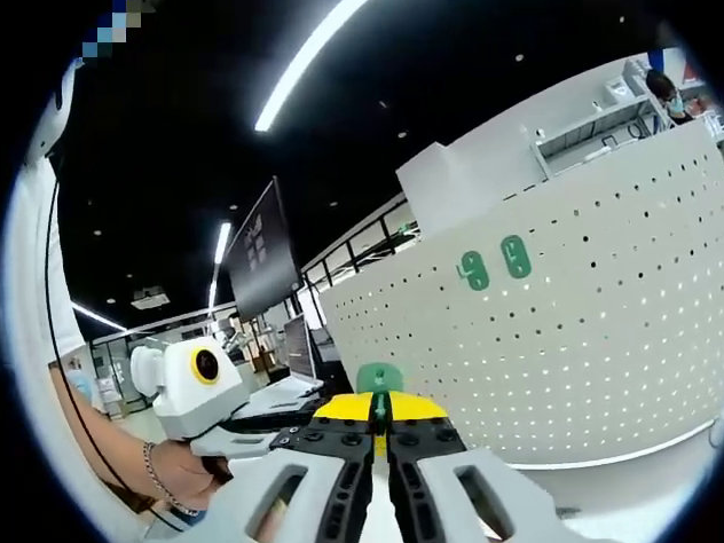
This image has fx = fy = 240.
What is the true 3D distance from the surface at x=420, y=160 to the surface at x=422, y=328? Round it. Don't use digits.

Ten feet

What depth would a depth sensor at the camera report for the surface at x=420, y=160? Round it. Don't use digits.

Nine feet

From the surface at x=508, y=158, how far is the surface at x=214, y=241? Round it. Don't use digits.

Fourteen feet

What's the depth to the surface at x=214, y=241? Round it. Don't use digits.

Eleven feet

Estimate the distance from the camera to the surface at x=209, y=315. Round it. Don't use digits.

Seventeen feet

